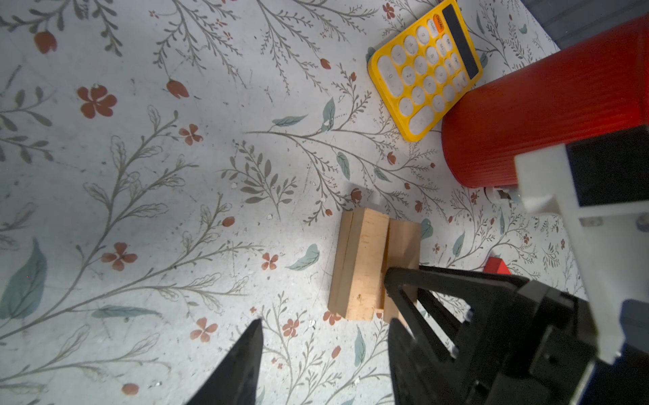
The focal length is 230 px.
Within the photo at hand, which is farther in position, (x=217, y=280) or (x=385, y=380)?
(x=385, y=380)

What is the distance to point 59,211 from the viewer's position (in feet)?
0.38

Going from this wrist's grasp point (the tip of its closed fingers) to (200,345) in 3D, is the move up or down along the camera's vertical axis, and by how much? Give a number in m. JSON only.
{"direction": "down", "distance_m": 0.033}

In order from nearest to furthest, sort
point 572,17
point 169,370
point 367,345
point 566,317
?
point 566,317, point 169,370, point 367,345, point 572,17

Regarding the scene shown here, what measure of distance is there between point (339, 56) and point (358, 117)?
50 millimetres

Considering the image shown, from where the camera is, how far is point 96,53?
123 millimetres

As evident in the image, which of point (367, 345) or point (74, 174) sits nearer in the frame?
point (74, 174)

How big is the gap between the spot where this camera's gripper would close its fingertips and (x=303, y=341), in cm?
9.4

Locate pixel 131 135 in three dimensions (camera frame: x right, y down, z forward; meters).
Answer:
(-0.110, -0.036, 0.130)

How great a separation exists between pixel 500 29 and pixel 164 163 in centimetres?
43.7

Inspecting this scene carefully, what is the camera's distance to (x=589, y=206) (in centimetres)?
10.1

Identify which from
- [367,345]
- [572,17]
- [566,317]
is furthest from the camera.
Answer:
[572,17]

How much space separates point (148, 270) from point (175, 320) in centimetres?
3.2

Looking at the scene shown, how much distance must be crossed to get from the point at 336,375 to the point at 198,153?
189mm

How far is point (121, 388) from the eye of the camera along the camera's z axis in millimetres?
125

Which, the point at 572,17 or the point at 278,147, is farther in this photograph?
the point at 572,17

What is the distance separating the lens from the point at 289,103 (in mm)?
174

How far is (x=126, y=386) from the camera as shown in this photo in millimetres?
126

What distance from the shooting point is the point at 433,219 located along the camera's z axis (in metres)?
0.24

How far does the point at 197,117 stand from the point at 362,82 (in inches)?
5.46

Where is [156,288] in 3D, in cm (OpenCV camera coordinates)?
(-9.8, 4.7, 13.3)

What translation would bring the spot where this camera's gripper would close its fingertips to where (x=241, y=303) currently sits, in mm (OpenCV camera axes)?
(-56, 13, 60)

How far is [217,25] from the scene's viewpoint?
0.15 m

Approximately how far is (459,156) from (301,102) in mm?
176

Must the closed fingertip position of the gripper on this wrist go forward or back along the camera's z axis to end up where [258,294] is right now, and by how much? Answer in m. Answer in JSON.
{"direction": "forward", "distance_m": 0.065}

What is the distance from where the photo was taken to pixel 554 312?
113 millimetres

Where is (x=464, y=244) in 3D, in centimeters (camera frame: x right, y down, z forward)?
(16.3, 4.6, 26.7)
